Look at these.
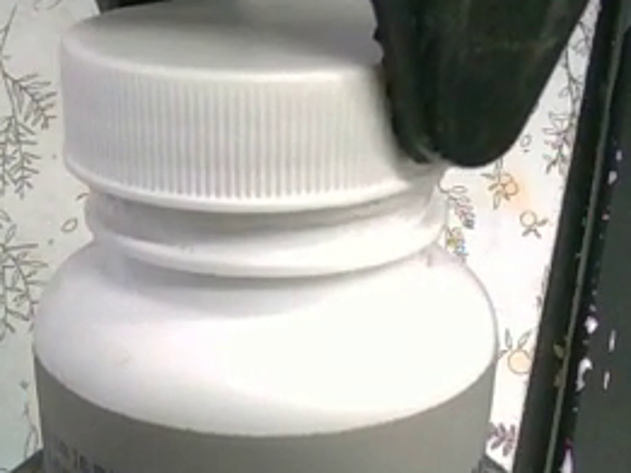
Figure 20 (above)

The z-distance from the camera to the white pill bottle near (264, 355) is 9.2cm.
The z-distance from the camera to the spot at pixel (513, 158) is 37.5cm.
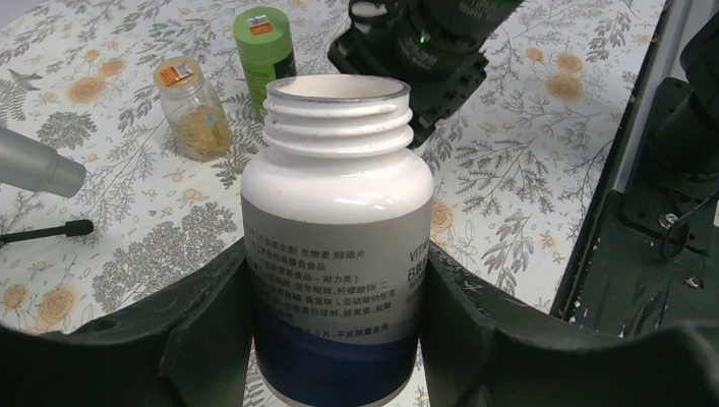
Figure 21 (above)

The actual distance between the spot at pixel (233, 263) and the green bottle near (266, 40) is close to 29.5cm.
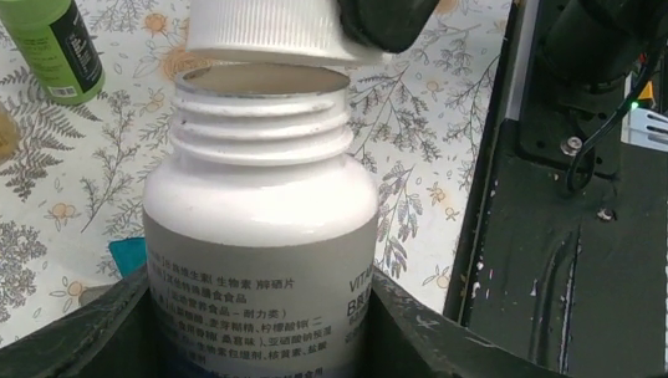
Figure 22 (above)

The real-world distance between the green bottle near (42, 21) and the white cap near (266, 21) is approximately 30.8cm.
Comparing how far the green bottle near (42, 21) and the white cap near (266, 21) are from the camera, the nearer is the white cap.
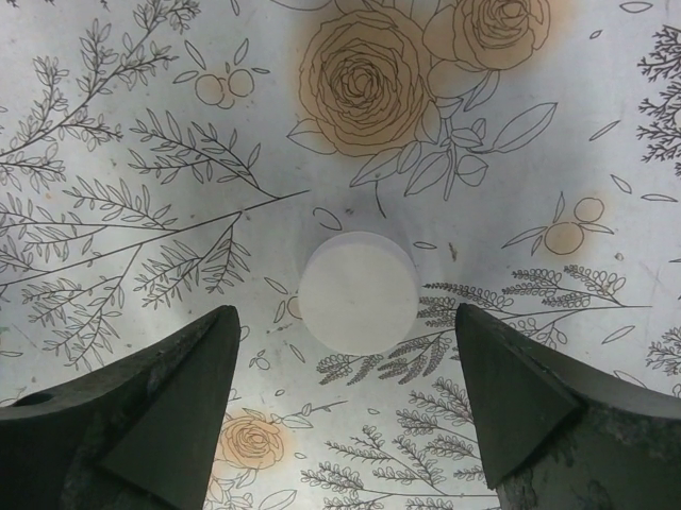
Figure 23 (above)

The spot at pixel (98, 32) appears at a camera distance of 14.4cm.
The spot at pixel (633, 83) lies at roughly 12.6cm from the camera.
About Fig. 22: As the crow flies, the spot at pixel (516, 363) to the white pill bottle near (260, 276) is 4.3cm.
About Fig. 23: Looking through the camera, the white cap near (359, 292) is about 14.0cm away.
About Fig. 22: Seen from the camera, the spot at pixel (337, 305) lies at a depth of 10.3cm.
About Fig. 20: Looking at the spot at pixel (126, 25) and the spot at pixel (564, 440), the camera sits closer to the spot at pixel (126, 25).
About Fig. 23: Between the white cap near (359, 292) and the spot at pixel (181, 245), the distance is 6.7cm.
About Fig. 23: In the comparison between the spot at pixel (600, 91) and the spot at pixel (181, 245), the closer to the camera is the spot at pixel (600, 91).
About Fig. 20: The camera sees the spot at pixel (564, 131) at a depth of 38.1cm.
